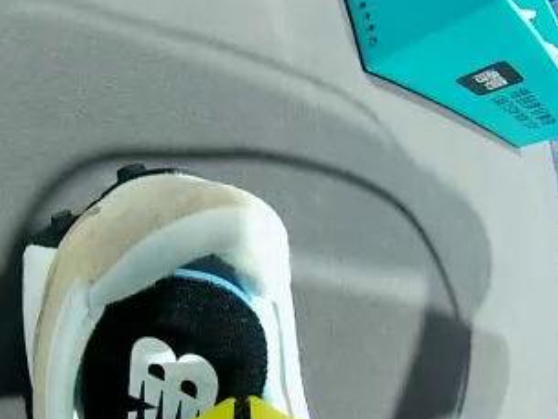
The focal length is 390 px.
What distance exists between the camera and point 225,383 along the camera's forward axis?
10.7cm

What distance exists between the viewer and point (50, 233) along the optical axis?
154 millimetres

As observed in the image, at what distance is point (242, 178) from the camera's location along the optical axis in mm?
221

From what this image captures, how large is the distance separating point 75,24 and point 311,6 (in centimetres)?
19.0

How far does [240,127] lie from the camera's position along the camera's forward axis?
8.94 inches

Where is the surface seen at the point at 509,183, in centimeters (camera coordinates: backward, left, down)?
(-46.5, -31.5, -4.4)

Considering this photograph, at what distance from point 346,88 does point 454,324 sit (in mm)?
230

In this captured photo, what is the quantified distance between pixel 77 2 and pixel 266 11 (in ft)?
0.438

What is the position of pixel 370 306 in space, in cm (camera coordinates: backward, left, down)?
(-26.2, -6.5, 6.7)

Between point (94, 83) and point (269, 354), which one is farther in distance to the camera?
point (94, 83)

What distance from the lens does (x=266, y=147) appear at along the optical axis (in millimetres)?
235

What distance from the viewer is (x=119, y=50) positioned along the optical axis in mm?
192

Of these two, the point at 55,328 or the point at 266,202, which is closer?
the point at 55,328

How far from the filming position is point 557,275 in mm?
576

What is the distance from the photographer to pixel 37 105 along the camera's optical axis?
0.530ft

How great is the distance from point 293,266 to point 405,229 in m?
0.118

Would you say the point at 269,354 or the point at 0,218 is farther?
the point at 0,218
